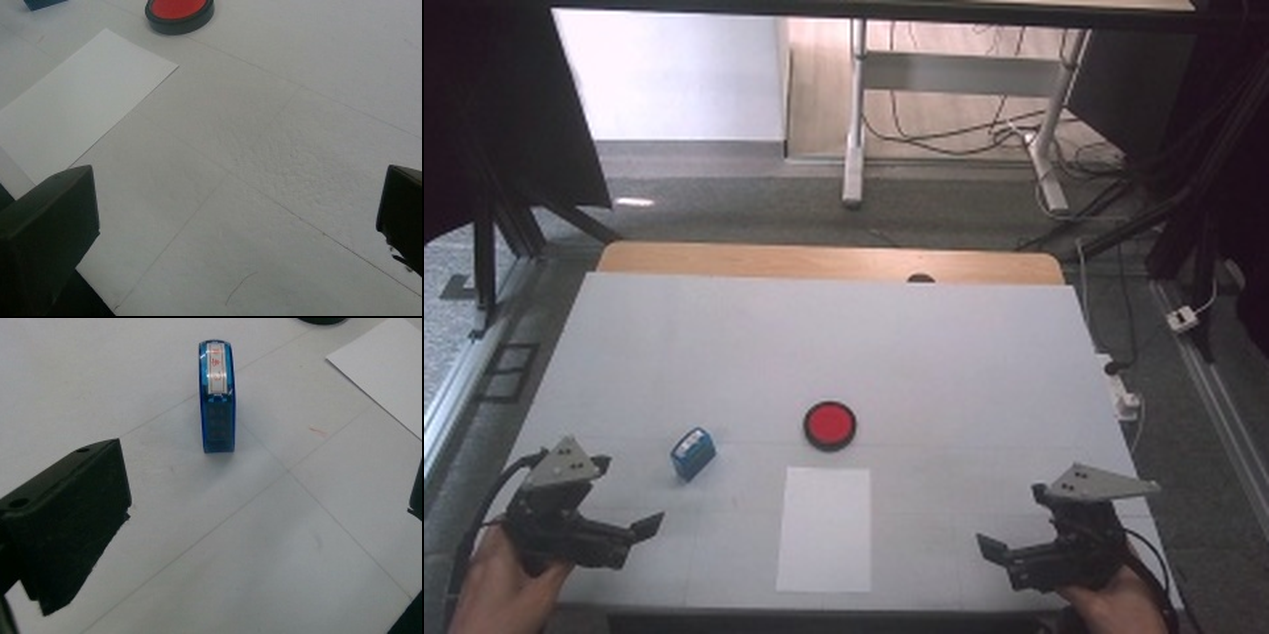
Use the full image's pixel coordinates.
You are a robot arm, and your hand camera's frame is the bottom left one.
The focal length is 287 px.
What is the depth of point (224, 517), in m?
0.18
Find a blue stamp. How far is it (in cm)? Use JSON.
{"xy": [215, 397], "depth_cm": 15.4}
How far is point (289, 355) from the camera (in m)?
0.24
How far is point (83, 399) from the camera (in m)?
0.21
